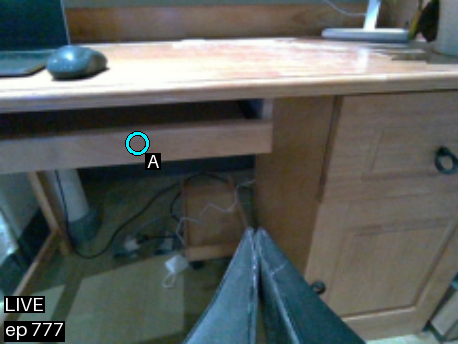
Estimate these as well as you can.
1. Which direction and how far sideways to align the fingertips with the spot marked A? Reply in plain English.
129 mm left to line up with the spot marked A.
